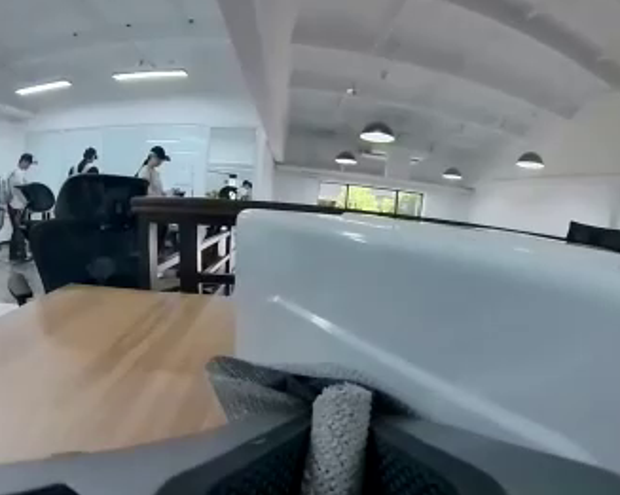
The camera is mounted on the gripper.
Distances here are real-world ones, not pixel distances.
How far apart, point to point, are the point at 592,152 and the point at 346,192? -> about 16.0 feet
Which sits in front relative to the camera, the point at 186,349 or the point at 222,256? -> the point at 186,349
Compute the depth of the point at 346,192 in camera coordinates. -> about 19.6 feet
Which one is farther, camera-wise: the point at 328,294 or the point at 380,76? -> the point at 380,76
Estimate the distance that separates the point at 186,349 and the point at 328,294. -> about 1.5 feet
